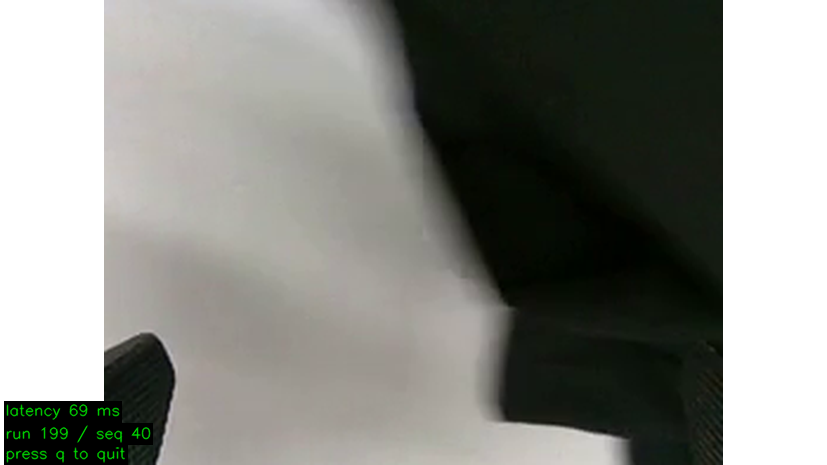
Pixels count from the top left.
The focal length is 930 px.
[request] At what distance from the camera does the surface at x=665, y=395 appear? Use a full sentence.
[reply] From the lens, the surface at x=665, y=395 is about 26.0 cm away.
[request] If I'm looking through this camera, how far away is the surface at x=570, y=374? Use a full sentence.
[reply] The range from the camera to the surface at x=570, y=374 is 26.0 cm.
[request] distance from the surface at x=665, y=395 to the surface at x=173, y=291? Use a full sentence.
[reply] A straight line from the surface at x=665, y=395 to the surface at x=173, y=291 would be 13.9 cm long.
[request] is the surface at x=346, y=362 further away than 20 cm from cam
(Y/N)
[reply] Y
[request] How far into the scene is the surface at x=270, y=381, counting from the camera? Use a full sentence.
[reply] The estimated depth of the surface at x=270, y=381 from the camera is 25.6 cm.
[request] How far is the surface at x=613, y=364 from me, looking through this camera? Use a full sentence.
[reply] Relative to the camera, the surface at x=613, y=364 sits at a depth of 25.8 cm.
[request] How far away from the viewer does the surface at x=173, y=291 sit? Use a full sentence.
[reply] The surface at x=173, y=291 sits 24.2 cm from the camera.
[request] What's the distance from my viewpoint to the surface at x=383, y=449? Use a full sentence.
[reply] The surface at x=383, y=449 is at a depth of 27.0 cm.
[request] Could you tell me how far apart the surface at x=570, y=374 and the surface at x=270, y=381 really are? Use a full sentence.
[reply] The surface at x=270, y=381 lies at a distance from the surface at x=570, y=374 of about 8.4 cm.
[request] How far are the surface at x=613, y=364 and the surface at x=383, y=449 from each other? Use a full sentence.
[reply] The Euclidean distance from the surface at x=613, y=364 to the surface at x=383, y=449 measures 7.1 cm.
